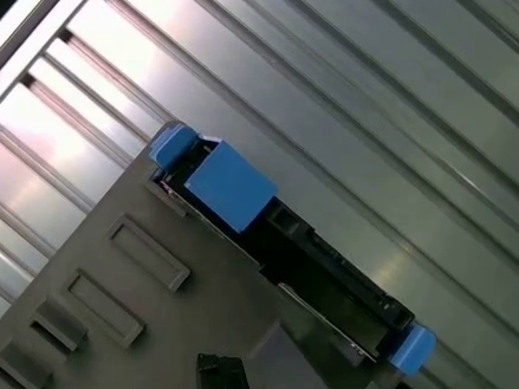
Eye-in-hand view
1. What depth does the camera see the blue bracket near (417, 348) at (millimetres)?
157mm
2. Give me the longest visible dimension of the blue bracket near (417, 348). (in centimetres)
1.7cm
